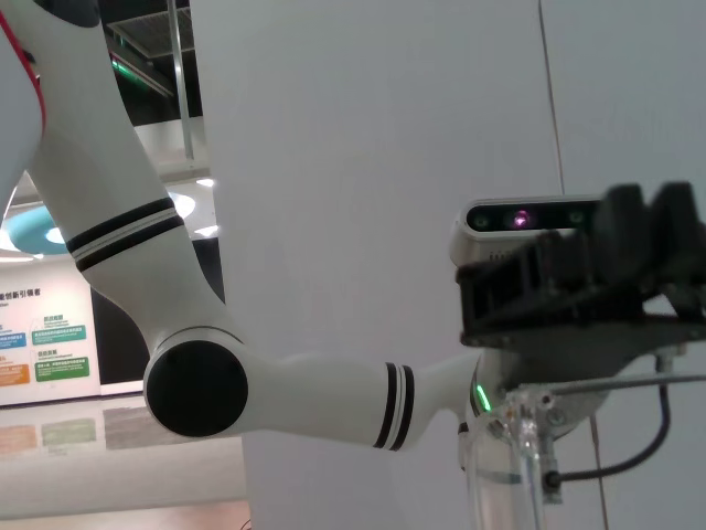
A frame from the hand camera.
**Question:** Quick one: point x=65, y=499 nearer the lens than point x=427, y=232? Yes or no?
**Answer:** No.

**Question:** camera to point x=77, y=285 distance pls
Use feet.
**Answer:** 12.8

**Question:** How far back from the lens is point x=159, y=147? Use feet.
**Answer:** 11.3

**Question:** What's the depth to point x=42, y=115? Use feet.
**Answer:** 1.1

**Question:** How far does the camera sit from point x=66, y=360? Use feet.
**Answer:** 12.8

